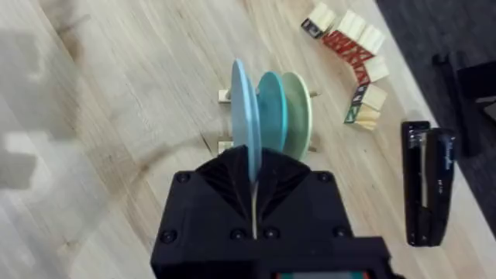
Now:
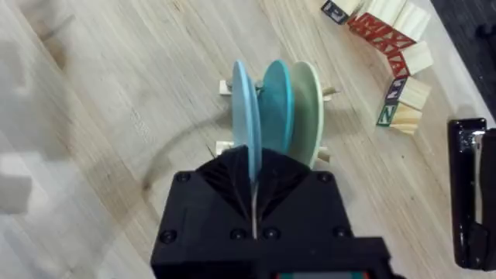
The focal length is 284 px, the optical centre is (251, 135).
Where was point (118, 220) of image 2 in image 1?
[116, 198]
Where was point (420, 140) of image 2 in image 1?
[379, 136]
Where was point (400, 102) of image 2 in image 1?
[362, 104]
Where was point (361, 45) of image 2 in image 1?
[332, 56]
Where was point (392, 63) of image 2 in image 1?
[357, 72]
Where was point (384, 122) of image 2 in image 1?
[350, 120]
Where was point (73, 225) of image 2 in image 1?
[73, 202]
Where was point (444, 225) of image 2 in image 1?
[398, 210]
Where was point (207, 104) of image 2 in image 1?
[202, 97]
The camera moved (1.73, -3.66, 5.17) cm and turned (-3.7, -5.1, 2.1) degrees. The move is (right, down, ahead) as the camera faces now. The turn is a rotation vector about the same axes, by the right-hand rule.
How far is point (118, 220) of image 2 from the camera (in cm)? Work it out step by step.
In image 1: (116, 198)
Lens distortion: small
Without the rotation = (116, 198) rotated by (3.7, 5.1, -2.1) degrees = (149, 181)
Parallax in y = 181 − 220 = -39 px
Pixels from centre = 181 − 135 = 46 px
Depth = (focal length × move down − pixels from centre × move ahead) / parallax = (284 × (-3.66) − 46 × 5.17) / (-39) = (-1039.44 − 237.82) / (-39) = -1277.26 / (-39) = 32.8 cm
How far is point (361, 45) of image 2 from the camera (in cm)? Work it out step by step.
In image 1: (332, 56)
Lens distortion: small
Without the rotation = (332, 56) rotated by (3.7, 5.1, -2.1) degrees = (359, 30)
Parallax in y = 30 − 45 = -15 px
Pixels from centre = 30 − 135 = -105 px
Depth = (focal length × move down − pixels from centre × move ahead) / parallax = (284 × (-3.66) − (-105) × 5.17) / (-15) = (-1039.44 − (-542.85)) / (-15) = -496.59 / (-15) = 33.1 cm
